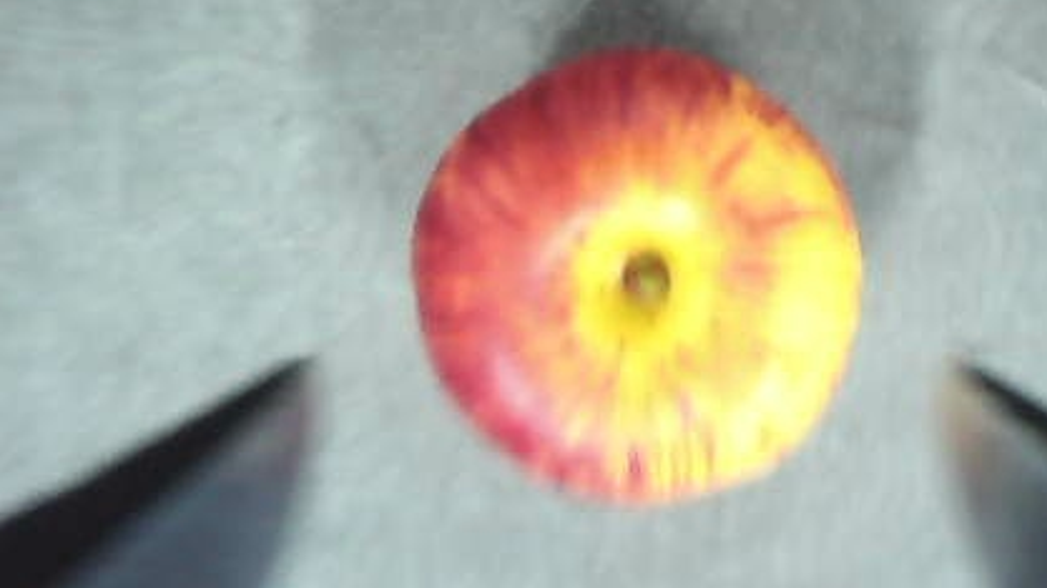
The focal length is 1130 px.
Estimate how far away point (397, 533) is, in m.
0.248
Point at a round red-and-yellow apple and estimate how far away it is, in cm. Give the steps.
Pixel: (638, 245)
Endpoints: (584, 58), (692, 492)
Size in pixels = sqrt((692 - 584)**2 + (492 - 58)**2) = 447 px
Real size ~ 7.2 cm
Depth = focal length * real size / size in pixels = 1130 * 7.2 / 447 = 18.2 cm
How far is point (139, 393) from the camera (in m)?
0.247
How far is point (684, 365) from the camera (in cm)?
17.5
